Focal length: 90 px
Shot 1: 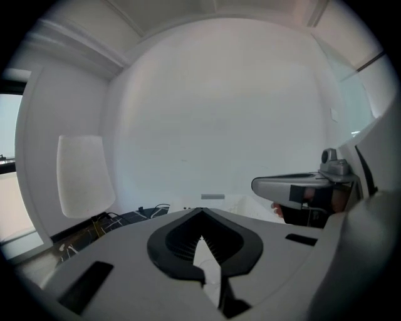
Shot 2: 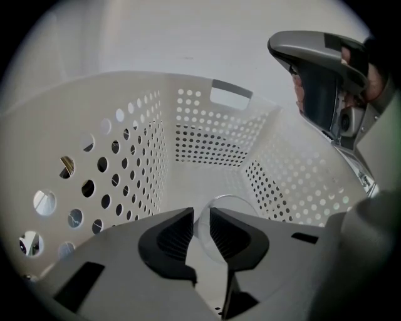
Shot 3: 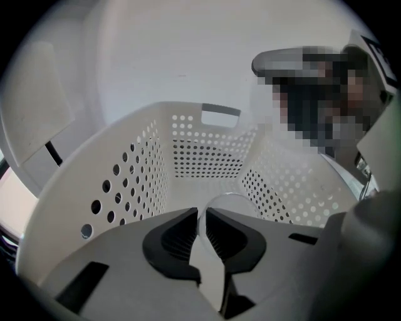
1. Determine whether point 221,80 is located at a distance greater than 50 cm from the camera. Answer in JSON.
{"value": false}
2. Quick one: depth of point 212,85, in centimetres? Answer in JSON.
{"value_cm": 30.8}
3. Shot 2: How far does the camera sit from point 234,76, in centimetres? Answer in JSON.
{"value_cm": 26.7}
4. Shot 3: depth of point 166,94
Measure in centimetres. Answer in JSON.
{"value_cm": 37.2}
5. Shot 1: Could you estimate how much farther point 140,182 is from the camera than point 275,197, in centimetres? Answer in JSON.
{"value_cm": 56.6}
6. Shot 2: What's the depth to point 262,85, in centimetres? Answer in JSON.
{"value_cm": 25.3}
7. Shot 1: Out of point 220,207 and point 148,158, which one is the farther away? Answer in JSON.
{"value": "point 148,158"}
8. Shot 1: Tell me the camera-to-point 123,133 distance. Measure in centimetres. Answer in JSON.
{"value_cm": 68.3}
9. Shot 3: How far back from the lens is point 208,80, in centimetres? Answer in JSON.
{"value_cm": 30.1}
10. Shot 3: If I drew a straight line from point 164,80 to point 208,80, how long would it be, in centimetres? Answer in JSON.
{"value_cm": 20.0}
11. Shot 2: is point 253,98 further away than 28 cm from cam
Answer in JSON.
{"value": false}
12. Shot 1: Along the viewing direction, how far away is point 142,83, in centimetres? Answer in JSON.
{"value_cm": 59.9}
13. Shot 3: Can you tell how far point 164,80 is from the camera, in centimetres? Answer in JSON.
{"value_cm": 33.1}
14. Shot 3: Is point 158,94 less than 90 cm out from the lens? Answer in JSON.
{"value": true}
